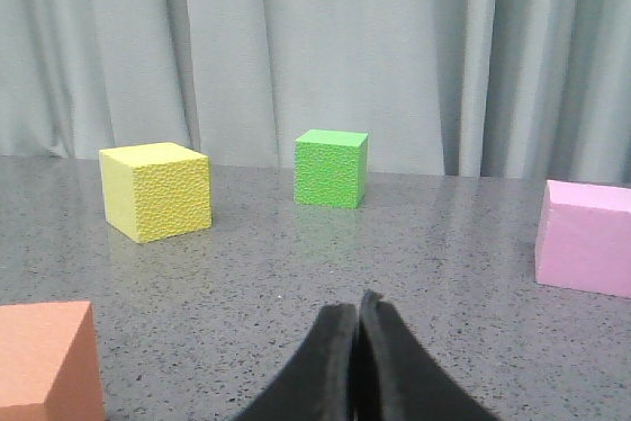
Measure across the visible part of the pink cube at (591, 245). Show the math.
Actual size ≈ 7.5 cm
Endpoints: (585, 289), (601, 186)
Apparent size = √((601 − 585)² + (289 − 186)²) = 104 px
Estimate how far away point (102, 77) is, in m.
0.62
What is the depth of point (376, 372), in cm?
9.1
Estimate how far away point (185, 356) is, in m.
0.28
